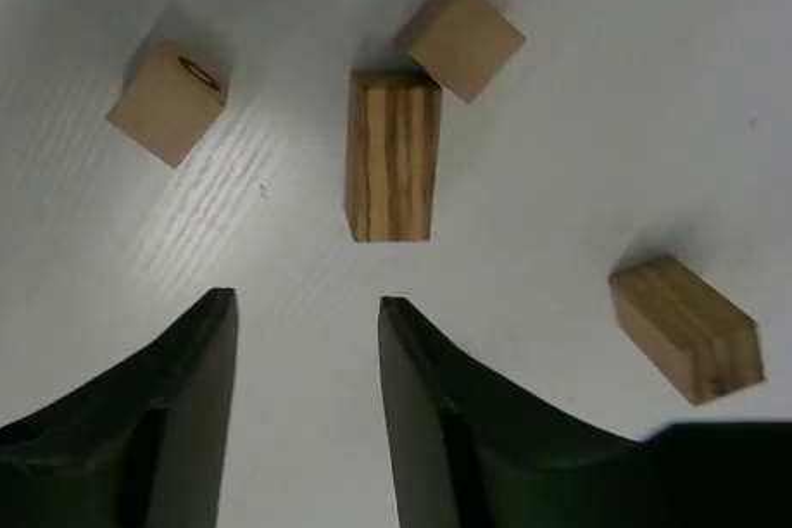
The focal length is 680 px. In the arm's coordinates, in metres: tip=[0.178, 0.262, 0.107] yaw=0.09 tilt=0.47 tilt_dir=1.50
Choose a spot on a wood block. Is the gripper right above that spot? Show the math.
Wood block: at (691, 332)
Where the gripper would land: (277, 143)
Offset right in the picture ≈ 0.152 m
Offset up in the picture ≈ -0.062 m
Picture right, in the arm's axes = (cos(yaw), sin(yaw)) = (cos(0.09), sin(0.09)) = (0.996, 0.090)
Picture up, in the arm's axes = (-sin(yaw), cos(yaw)) = (-0.090, 0.996)
Move = offset right × picture right + offset up × picture up = 0.152 × (0.996, 0.090) + (-0.062) × (-0.090, 0.996) = (0.157, -0.048) m
Target = tip + move = (0.178, 0.262) + (0.157, -0.048) = (0.335, 0.214) m
Length of the move = √(0.157² + (-0.048)²) = 0.164 m
Lined up (within 0.02 m)? 0.164 ≥ 0.02, so no
